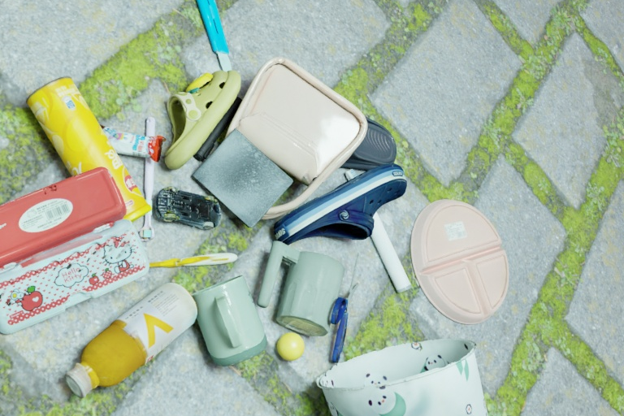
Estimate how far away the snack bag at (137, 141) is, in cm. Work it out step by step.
Opposite edges: (102, 129), (164, 139)
Real size across the line of sight ≈ 8.9 cm
Apparent size = √((164 − 102)² + (139 − 129)²) = 63 px
Focal length ≈ 750 px
Distance = focal length × real size / apparent size = 750 × 8.9 / 63 = 106.0 cm
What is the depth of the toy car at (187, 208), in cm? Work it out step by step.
Opposite edges: (153, 201), (221, 215)
Real size across the line of sight ≈ 10.0 cm
Apparent size = √((221 − 153)² + (215 − 201)²) = 69 px
Distance = focal length × real size / apparent size = 750 × 10.0 / 69 = 108.7 cm
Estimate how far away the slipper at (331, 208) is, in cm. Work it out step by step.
Opposite edges: (273, 239), (403, 170)
Real size across the line of sight ≈ 23.0 cm
Apparent size = √((403 − 273)² + (239 − 170)²) = 147 px
Distance = focal length × real size / apparent size = 750 × 23.0 / 147 = 117.3 cm
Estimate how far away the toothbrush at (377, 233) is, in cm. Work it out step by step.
Opposite edges: (348, 171), (405, 291)
Real size across the line of sight ≈ 22.3 cm
Apparent size = √((405 − 348)² + (291 − 171)²) = 133 px
Distance = focal length × real size / apparent size = 750 × 22.3 / 133 = 125.8 cm
